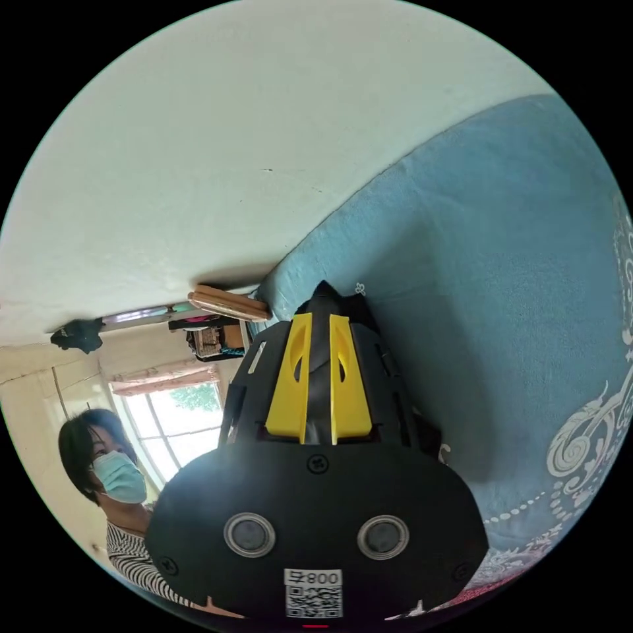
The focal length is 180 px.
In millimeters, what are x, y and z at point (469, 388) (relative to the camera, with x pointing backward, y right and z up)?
(-137, 145, -64)

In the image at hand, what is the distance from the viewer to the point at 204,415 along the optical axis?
292.0 cm

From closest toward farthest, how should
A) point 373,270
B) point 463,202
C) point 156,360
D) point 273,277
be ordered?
point 463,202, point 373,270, point 273,277, point 156,360

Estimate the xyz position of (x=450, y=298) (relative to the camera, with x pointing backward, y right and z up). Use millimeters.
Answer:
(-144, 120, 22)

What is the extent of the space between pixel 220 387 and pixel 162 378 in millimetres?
1085

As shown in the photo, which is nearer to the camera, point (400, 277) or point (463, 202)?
point (463, 202)

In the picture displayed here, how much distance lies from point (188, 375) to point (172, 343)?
624mm

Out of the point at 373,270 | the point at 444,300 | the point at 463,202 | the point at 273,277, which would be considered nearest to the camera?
the point at 463,202

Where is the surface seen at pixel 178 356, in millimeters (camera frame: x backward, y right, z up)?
(-2609, -2436, -588)

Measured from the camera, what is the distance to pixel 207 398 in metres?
2.961

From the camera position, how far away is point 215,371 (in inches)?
114.83

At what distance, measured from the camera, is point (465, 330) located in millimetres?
136

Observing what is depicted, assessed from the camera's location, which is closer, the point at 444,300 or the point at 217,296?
the point at 444,300

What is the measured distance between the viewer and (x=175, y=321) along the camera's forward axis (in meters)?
1.022

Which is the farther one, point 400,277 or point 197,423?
point 197,423

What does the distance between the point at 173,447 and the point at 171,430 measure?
428 mm

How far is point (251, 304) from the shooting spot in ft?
2.318

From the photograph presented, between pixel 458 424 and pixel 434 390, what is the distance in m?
0.050

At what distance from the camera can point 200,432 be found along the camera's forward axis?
2.846 meters

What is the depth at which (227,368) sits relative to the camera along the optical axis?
304.0cm

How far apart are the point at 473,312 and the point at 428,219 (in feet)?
0.312

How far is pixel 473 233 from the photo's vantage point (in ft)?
0.360

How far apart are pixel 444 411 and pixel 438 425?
0.024 metres
